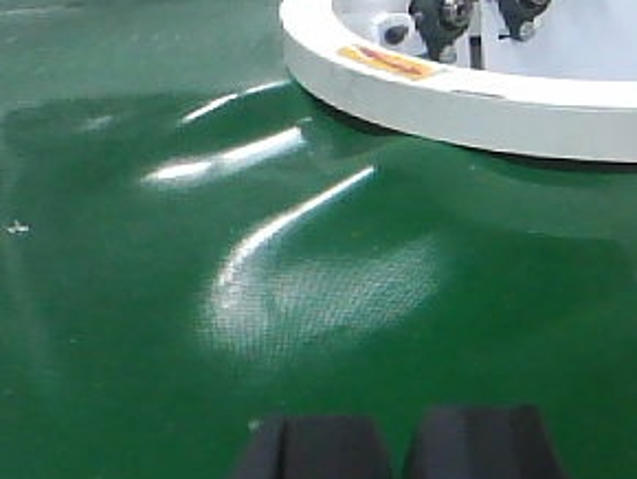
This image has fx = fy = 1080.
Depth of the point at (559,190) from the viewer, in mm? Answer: 561 mm.
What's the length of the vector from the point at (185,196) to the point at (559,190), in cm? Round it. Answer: 21 cm.
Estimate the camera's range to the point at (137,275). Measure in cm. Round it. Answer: 53 cm.
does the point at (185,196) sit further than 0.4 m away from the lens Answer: Yes.
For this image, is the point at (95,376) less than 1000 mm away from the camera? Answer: Yes.
